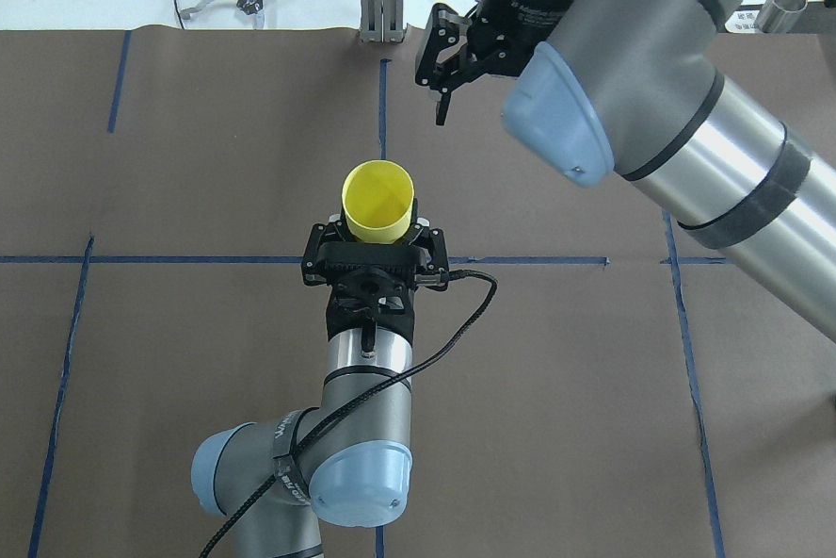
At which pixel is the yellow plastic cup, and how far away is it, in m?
(377, 196), 0.632 m
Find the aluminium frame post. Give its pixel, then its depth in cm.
(381, 21), 99.2 cm
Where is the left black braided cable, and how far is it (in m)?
(203, 543), 0.764 m
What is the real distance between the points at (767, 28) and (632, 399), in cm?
69.5
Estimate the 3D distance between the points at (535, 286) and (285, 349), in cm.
34.3
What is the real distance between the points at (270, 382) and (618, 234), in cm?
51.6
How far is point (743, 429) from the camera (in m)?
0.82
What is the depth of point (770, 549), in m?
0.77
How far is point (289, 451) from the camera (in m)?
0.53
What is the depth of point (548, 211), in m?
0.93
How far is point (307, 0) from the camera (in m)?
1.20
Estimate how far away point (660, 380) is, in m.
0.84
